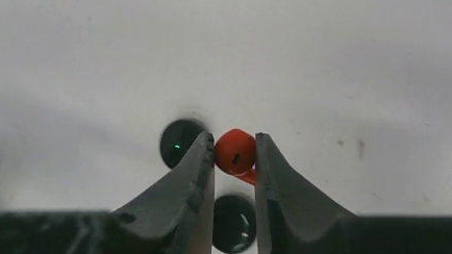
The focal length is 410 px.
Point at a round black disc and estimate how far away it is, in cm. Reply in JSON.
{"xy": [234, 222], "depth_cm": 33.1}
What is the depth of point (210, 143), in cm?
13.4
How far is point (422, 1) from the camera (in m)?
0.30
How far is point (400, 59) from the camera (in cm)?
30.5
